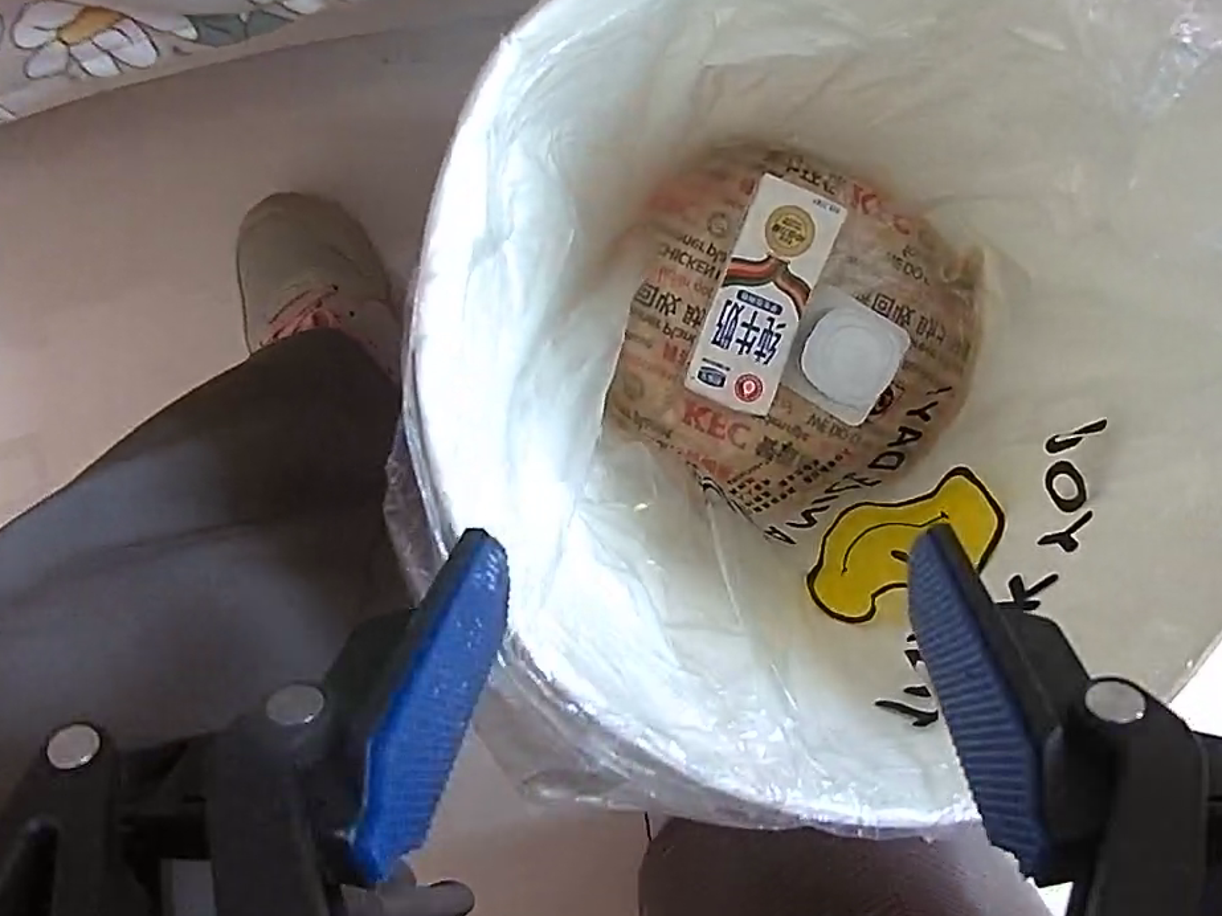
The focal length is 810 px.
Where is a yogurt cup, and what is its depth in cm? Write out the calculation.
Pixel: (849, 366)
Opposite edges: (819, 400), (874, 312)
Size in the image = sqrt((874 - 819)**2 + (400 - 312)**2) = 104 px
Physical size ~ 5.3 cm
Distance = focal length * physical size / size in the image = 810 * 5.3 / 104 = 41.3 cm
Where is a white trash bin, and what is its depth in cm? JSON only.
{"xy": [1221, 204], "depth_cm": 20.1}
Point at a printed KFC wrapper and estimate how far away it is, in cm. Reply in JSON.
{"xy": [673, 326], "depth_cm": 42.4}
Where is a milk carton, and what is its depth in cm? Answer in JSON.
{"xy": [759, 311], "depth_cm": 41.8}
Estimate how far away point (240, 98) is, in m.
0.510
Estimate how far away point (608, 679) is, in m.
0.185
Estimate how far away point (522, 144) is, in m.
0.192
